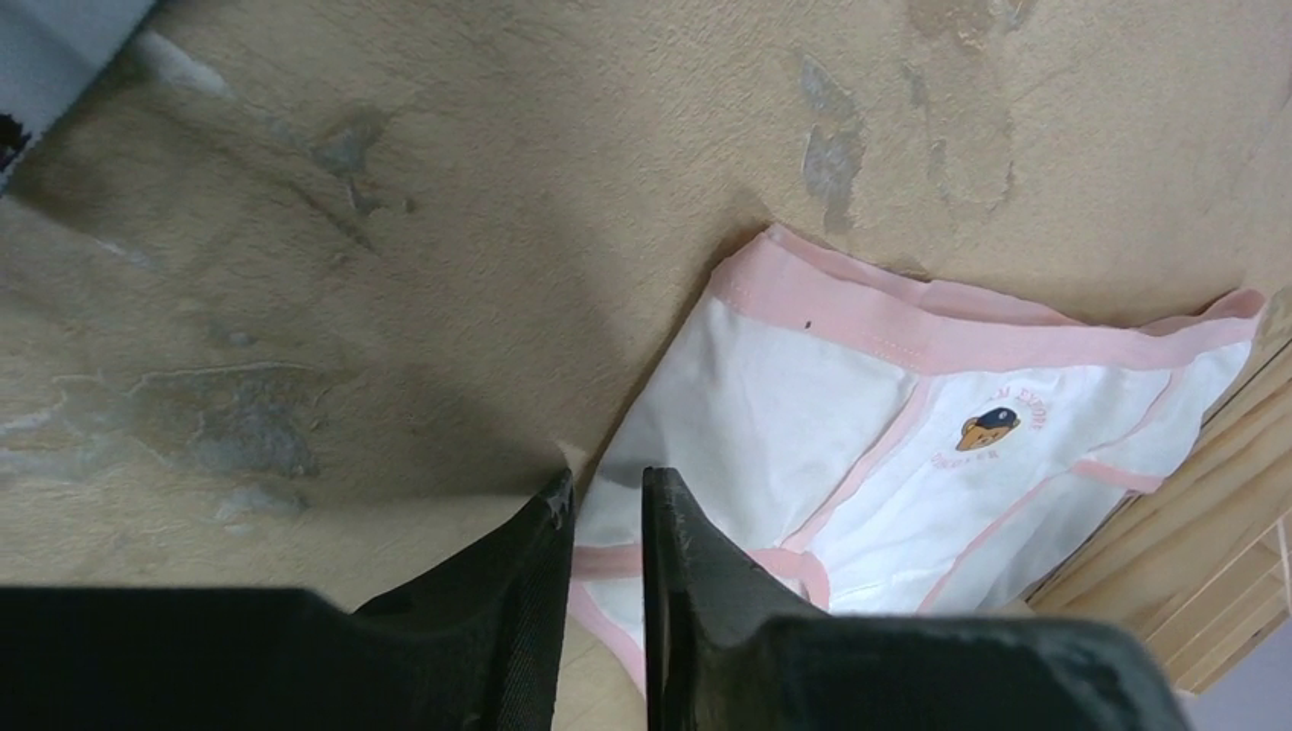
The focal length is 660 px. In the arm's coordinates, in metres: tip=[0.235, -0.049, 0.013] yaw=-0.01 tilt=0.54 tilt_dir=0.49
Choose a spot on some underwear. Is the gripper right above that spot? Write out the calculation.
Underwear: at (908, 430)
Going straight down, the gripper lands at: (611, 467)
Offset right in the picture ≈ 0.091 m
Offset up in the picture ≈ -0.016 m, ignoring height (the point only appears above the landing spot because of the viewpoint)
Picture right, in the arm's axes = (cos(yaw), sin(yaw)) = (cos(-0.01), sin(-0.01)) = (1.000, -0.010)
Picture up, in the arm's axes = (-sin(yaw), cos(yaw)) = (0.010, 1.000)
Move = offset right * picture right + offset up * picture up = 0.091 * (1.000, -0.010) + (-0.016) * (0.010, 1.000) = (0.091, -0.017) m
Target = tip + move = (0.235, -0.049) + (0.091, -0.017) = (0.326, -0.066) m
Length of the move = sqrt(0.091^2 + (-0.017)^2) = 0.093 m
Lined up (within 0.02 m)? 0.093 >= 0.02, so no
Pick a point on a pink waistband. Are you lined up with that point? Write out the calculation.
Pink waistband: at (796, 285)
Going straight down, the gripper lands at: (611, 467)
Offset right in the picture ≈ 0.043 m
Offset up in the picture ≈ 0.039 m
Picture right, in the arm's axes = (cos(yaw), sin(yaw)) = (cos(-0.01), sin(-0.01)) = (1.000, -0.010)
Picture up, in the arm's axes = (-sin(yaw), cos(yaw)) = (0.010, 1.000)
Move = offset right * picture right + offset up * picture up = 0.043 * (1.000, -0.010) + 0.039 * (0.010, 1.000) = (0.043, 0.039) m
Target = tip + move = (0.235, -0.049) + (0.043, 0.039) = (0.278, -0.010) m
Length of the move = sqrt(0.043^2 + 0.039^2) = 0.058 m
Lined up (within 0.02 m)? 0.058 >= 0.02, so no
